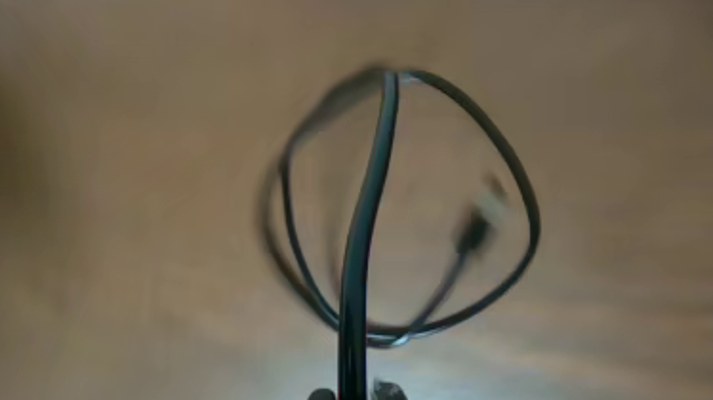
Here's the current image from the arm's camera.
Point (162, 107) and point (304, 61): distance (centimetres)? about 9 centimetres
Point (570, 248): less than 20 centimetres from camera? no
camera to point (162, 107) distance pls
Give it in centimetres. about 36 centimetres
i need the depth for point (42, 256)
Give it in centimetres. about 39 centimetres
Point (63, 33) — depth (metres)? about 0.39 metres
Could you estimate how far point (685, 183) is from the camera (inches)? about 11 inches
